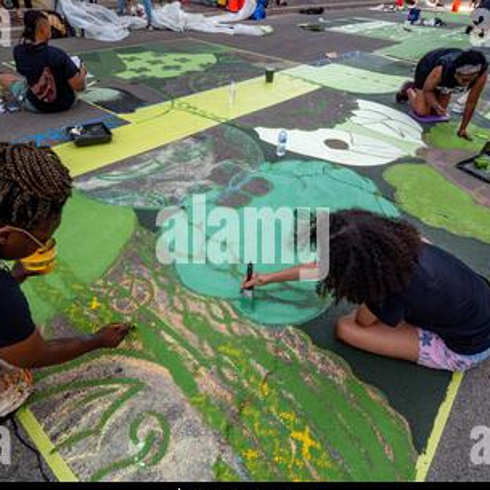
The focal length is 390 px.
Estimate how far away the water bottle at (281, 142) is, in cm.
431.1
